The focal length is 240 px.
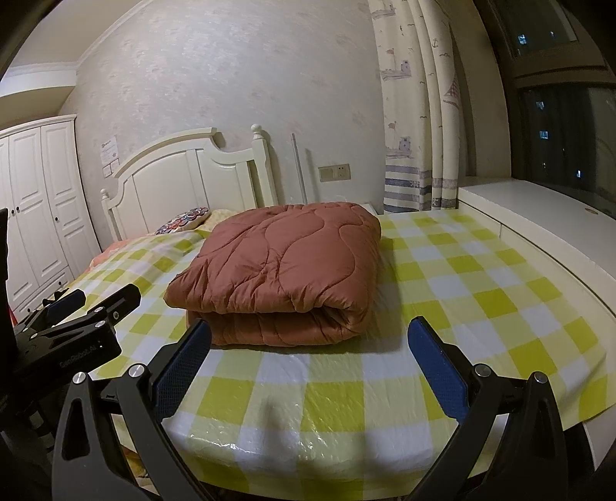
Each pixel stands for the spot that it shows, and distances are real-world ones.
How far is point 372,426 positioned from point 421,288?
0.20 metres

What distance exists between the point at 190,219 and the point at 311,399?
3.522 feet

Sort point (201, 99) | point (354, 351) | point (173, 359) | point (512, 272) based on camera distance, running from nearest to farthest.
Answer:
point (173, 359) → point (354, 351) → point (512, 272) → point (201, 99)

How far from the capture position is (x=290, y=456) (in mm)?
135

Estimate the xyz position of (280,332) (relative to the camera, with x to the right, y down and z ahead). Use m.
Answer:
(-0.028, 0.078, 0.228)

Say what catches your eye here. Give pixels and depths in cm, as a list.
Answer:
- rust-red quilted garment (285,266): 23.0 cm
- yellow-and-white checked bed cover (462,293): 26.5 cm

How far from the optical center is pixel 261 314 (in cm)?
23.7

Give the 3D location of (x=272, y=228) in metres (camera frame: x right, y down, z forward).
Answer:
(-0.046, -0.033, 0.295)

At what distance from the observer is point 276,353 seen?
0.24 meters

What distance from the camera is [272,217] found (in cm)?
34.4

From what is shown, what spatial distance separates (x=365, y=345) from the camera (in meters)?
0.23

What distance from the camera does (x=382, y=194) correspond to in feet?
3.87

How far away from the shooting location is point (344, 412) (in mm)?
166

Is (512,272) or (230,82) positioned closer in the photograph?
(512,272)

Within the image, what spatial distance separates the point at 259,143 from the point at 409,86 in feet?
2.48

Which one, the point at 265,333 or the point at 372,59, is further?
the point at 372,59

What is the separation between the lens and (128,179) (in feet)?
3.99

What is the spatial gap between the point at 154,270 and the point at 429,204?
860mm
